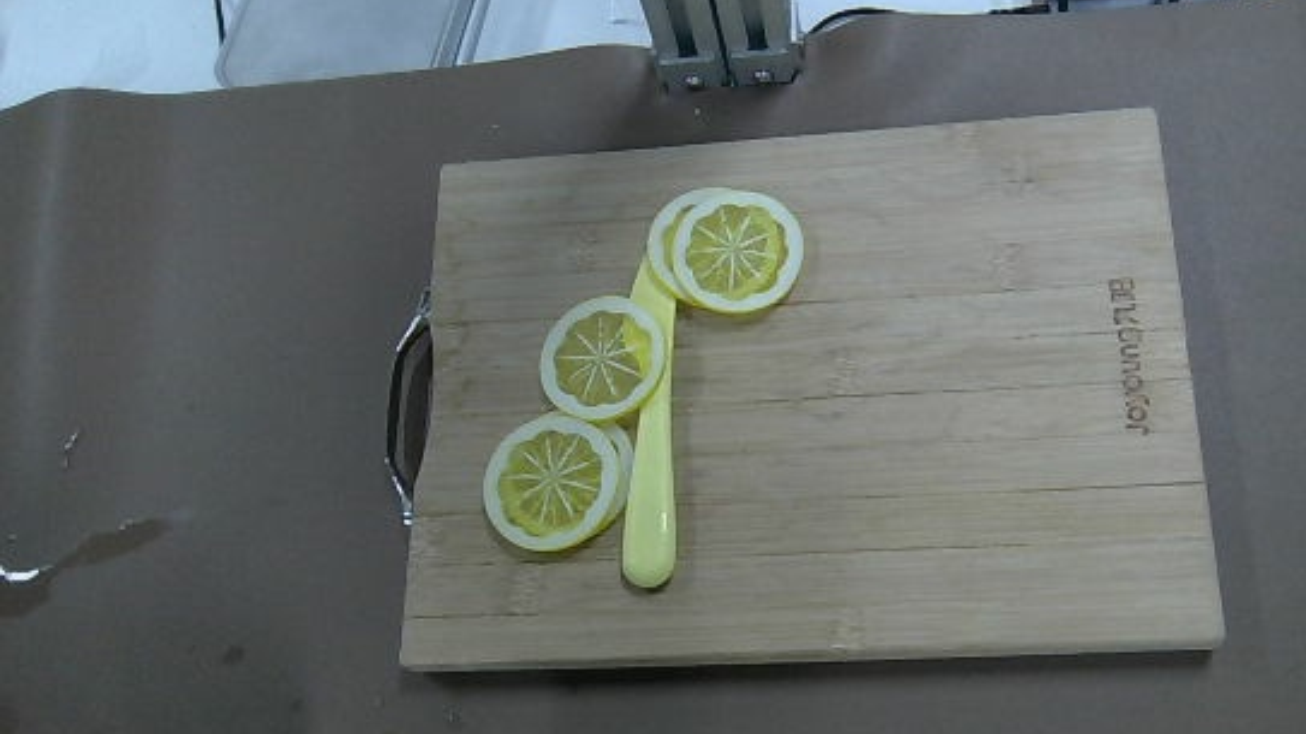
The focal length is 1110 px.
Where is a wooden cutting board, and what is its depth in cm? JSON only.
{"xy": [944, 460], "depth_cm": 45.6}
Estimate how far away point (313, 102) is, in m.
0.567
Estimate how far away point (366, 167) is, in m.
0.551
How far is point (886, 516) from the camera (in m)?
0.452
